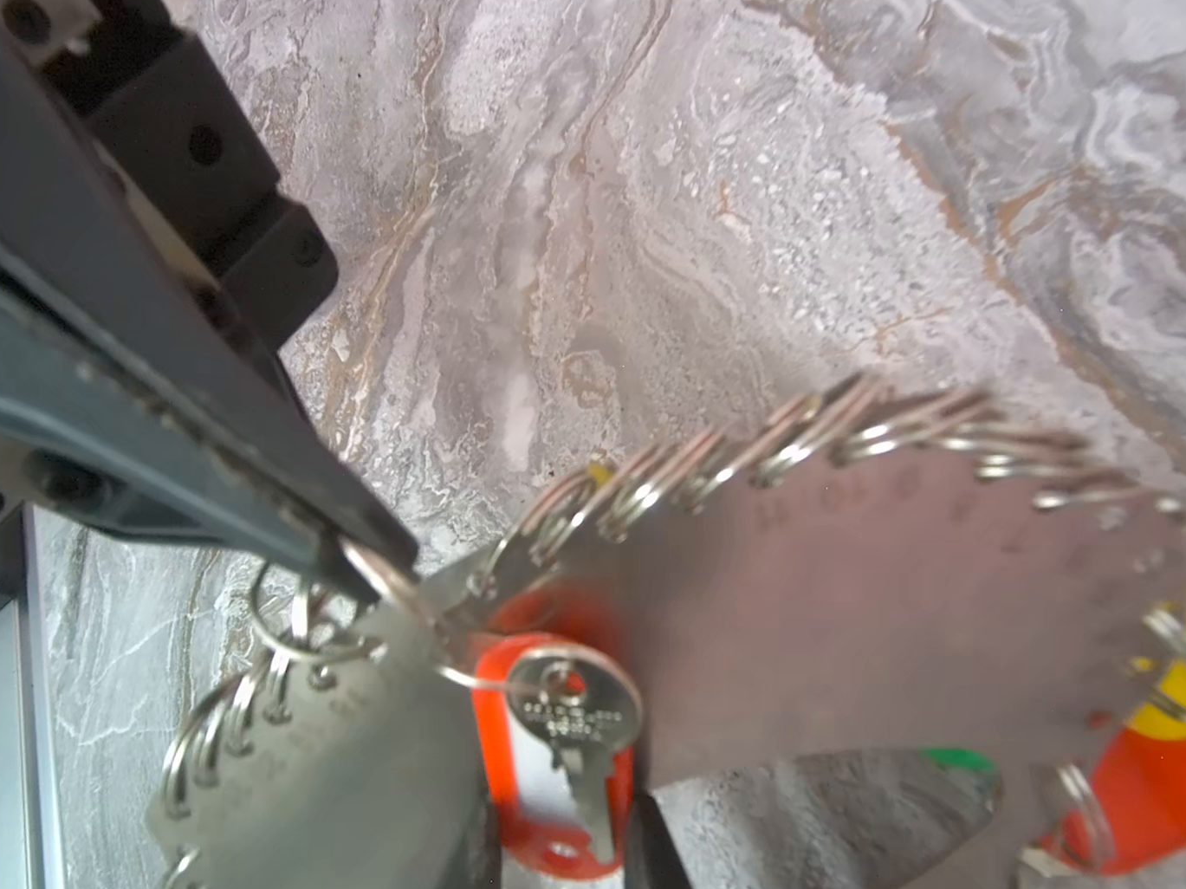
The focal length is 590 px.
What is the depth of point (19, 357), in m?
0.06
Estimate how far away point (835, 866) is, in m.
0.13
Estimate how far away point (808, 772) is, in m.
0.13
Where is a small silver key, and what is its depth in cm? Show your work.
Location: (588, 736)
Edge pixels: (554, 764), (641, 715)
Apparent span = √((641 - 554)² + (764 - 715)²) = 100 px
True span ≈ 1.4 cm
Depth = focal length × true span / apparent span = 590 × 1.4 / 100 = 8.3 cm
